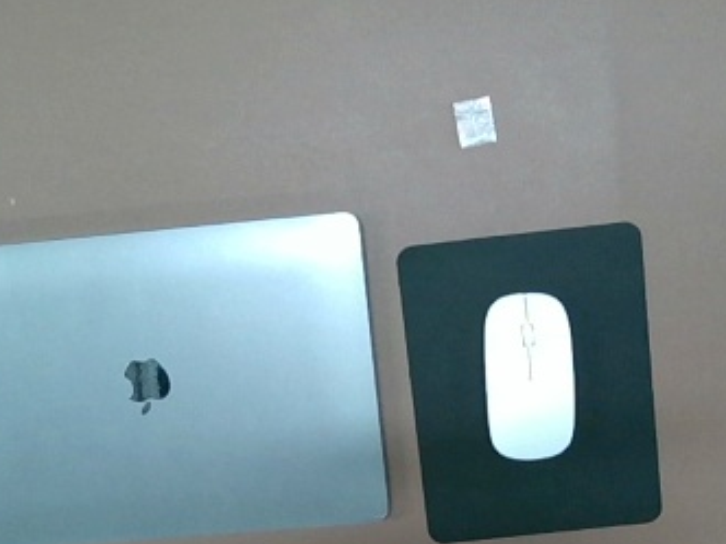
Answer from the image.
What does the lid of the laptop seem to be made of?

It seems to be made of smooth, silvery metal.

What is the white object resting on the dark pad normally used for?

Moving a computer's cursor and clicking

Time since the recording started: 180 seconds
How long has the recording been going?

180 seconds

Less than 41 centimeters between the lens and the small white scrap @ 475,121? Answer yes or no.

No

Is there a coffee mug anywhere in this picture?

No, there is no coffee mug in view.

